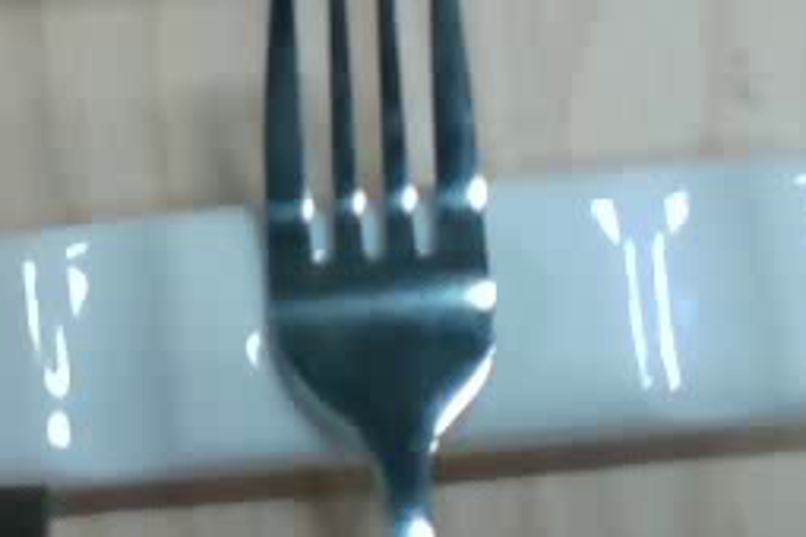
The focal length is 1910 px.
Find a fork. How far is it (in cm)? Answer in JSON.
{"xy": [377, 292], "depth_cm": 23.7}
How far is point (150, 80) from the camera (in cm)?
26.2
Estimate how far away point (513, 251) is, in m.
0.24
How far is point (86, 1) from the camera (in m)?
0.27
